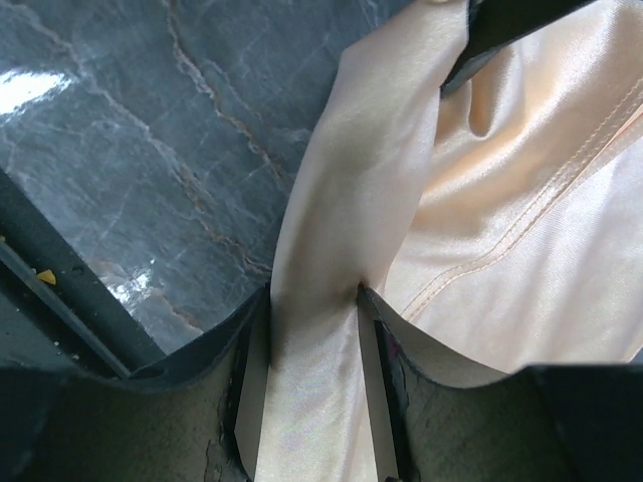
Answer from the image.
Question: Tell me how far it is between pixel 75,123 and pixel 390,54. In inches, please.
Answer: 3.7

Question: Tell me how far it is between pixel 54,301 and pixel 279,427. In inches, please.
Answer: 4.1

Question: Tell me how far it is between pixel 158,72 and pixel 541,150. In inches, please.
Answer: 6.0

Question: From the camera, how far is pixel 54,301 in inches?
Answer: 5.2

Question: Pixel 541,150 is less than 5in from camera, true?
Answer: Nope

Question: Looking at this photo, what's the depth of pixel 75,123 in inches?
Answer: 4.6

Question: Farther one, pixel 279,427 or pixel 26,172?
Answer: pixel 279,427

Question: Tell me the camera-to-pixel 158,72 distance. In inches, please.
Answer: 4.7

